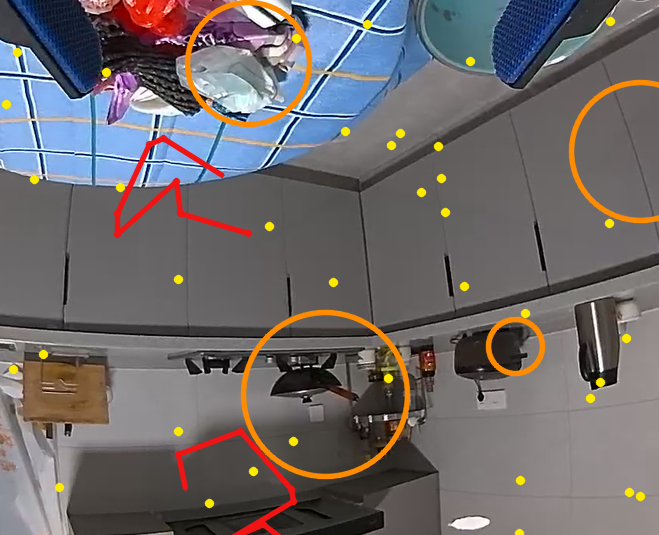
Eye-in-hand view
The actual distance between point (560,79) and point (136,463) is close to 2.2 m.
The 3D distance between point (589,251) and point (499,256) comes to 0.3 m.
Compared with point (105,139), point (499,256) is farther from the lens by 1.0 m.
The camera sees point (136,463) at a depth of 1.9 m.
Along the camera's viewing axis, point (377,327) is 2.0 m out.
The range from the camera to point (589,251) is 1.3 m.
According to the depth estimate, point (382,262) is 2.0 m from the camera.
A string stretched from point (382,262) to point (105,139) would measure 1.6 m.
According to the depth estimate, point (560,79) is 1.4 m from the camera.
